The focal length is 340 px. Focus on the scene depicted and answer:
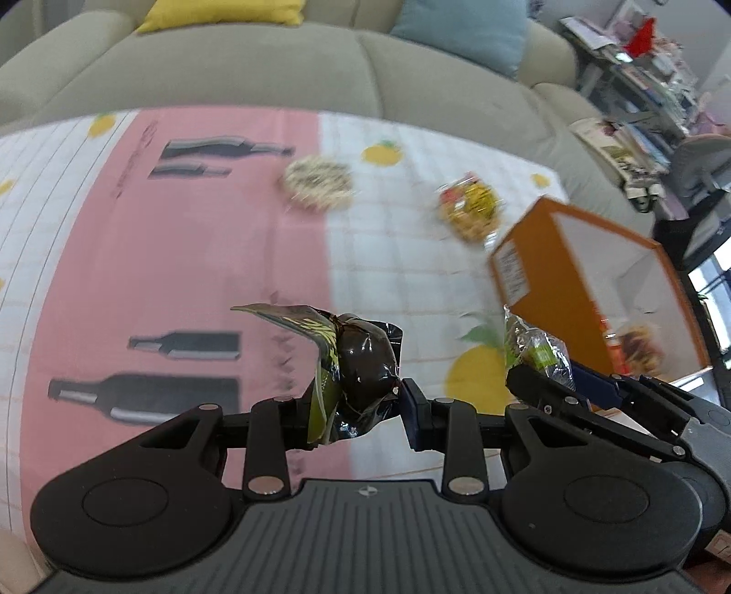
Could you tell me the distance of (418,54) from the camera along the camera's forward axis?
72.9 cm

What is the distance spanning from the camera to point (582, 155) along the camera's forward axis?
740mm

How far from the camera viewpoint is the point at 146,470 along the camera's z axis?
5.6 cm

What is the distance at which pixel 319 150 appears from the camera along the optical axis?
0.406 metres

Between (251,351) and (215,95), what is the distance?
436mm

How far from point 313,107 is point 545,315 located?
0.451 m

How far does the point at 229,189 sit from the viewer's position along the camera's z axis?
0.333 m

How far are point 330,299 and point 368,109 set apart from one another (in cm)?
39.9

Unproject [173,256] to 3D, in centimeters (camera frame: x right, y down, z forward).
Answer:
(-17.9, -4.5, 27.6)

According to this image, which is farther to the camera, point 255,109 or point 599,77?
point 599,77

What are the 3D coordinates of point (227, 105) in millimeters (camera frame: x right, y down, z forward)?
(-211, -300, 418)

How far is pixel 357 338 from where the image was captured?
0.132 meters

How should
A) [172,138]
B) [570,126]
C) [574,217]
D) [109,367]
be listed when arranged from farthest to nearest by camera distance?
1. [570,126]
2. [172,138]
3. [574,217]
4. [109,367]

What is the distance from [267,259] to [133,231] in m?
0.147

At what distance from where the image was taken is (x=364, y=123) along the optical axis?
473 millimetres

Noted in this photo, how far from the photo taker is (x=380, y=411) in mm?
129

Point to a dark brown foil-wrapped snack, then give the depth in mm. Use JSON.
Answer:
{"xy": [360, 365], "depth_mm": 127}
